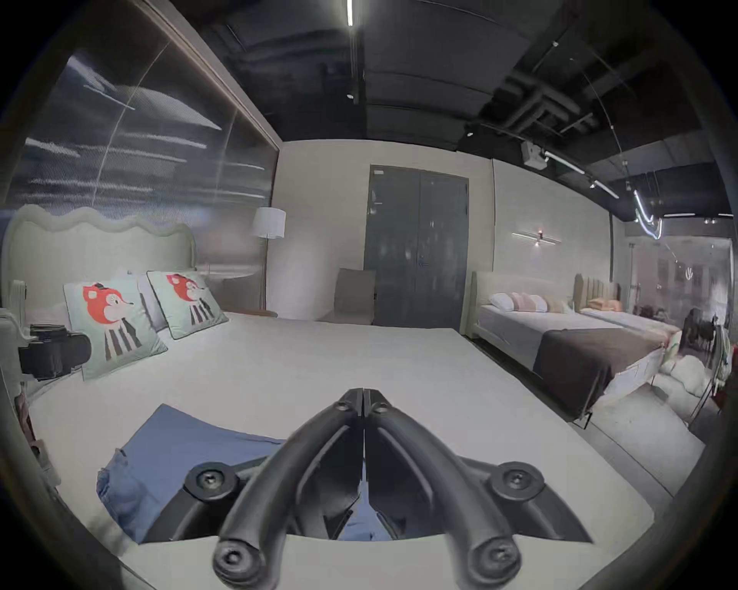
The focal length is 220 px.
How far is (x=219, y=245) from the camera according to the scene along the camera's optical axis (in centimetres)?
179.0

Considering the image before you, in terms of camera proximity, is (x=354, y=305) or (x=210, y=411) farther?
(x=354, y=305)

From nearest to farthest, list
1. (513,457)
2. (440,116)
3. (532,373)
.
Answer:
(513,457)
(532,373)
(440,116)

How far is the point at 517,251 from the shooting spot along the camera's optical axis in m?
2.829

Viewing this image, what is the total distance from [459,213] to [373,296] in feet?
6.216

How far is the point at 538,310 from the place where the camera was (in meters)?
2.313

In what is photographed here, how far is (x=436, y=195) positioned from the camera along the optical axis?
2774 millimetres

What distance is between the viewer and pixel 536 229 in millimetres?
2785

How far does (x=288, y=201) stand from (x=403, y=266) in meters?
1.831

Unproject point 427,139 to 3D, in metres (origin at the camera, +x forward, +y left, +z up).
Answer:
(2.503, -0.820, 2.217)

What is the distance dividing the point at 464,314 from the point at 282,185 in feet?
10.610

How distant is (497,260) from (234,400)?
133.05 inches

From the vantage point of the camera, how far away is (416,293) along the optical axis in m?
2.955

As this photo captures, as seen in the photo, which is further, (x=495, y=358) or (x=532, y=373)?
(x=495, y=358)

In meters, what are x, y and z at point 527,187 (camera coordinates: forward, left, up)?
(2.707, -2.614, 1.798)

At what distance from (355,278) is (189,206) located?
1.639m

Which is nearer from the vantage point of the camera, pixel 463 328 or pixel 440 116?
pixel 440 116

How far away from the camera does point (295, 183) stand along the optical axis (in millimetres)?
2719

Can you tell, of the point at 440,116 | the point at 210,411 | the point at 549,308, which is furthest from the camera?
the point at 549,308

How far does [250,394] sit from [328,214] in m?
2.654

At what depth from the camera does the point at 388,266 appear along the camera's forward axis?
289.2 cm

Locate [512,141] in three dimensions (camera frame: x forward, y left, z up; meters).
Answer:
(2.630, -2.490, 2.695)

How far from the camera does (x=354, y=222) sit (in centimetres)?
280.6
